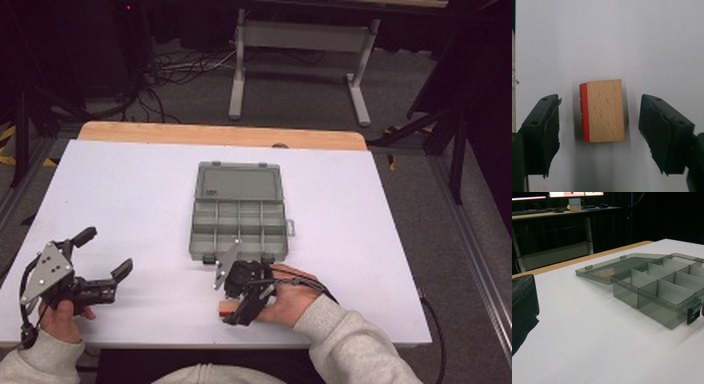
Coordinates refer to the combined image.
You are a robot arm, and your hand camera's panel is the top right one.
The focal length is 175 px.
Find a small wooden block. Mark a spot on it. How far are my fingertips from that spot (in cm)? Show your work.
Where the fingertips would meet: pixel (599, 106), depth ≈ 11.2 cm
Small wooden block: pixel (602, 110), depth ≈ 10.0 cm
Forward = object depth − fingertip depth = 10.0 − 11.2 = -1.2 cm
Right of the fingertips ≈ 0.1 cm
Down from the fingertips ≈ 0.2 cm
Distance = √(forward² + right² + down²) = √((-1.2)² + 0.1² + 0.2²) = 1.2 cm
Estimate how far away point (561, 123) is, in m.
0.121
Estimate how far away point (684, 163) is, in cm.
6.8
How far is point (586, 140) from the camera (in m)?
0.100
